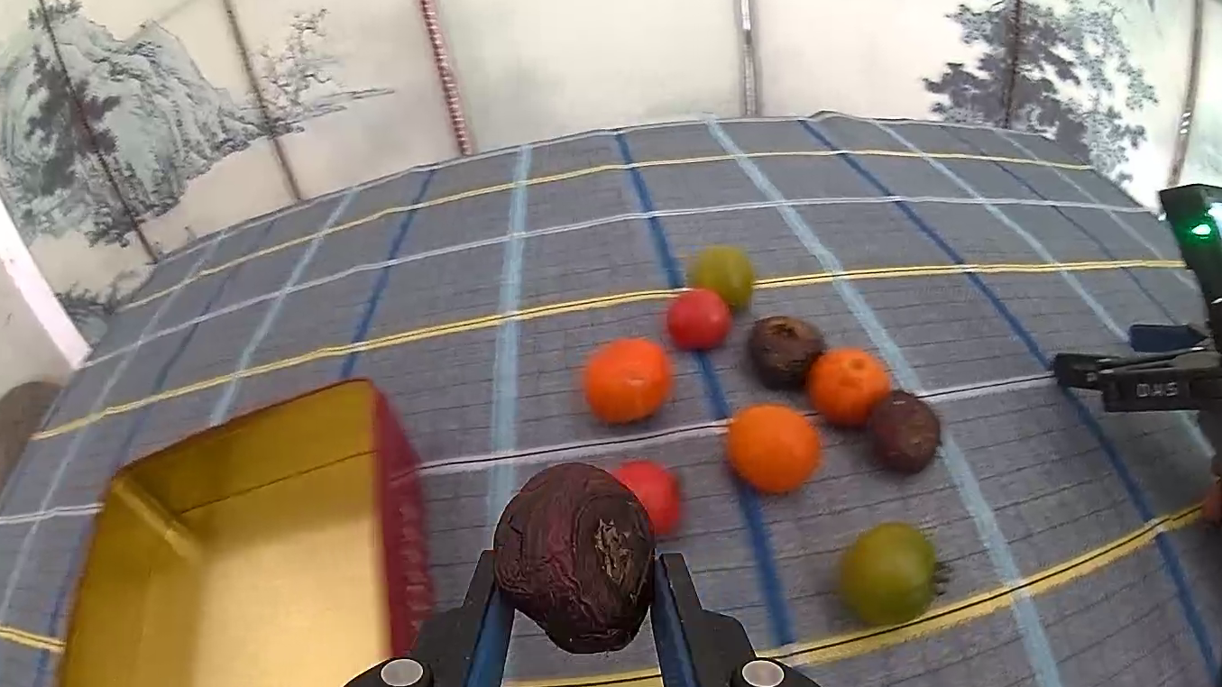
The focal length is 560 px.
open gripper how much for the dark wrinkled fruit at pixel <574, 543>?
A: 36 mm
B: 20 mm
A

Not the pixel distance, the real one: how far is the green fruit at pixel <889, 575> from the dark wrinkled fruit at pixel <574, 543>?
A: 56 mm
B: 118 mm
B

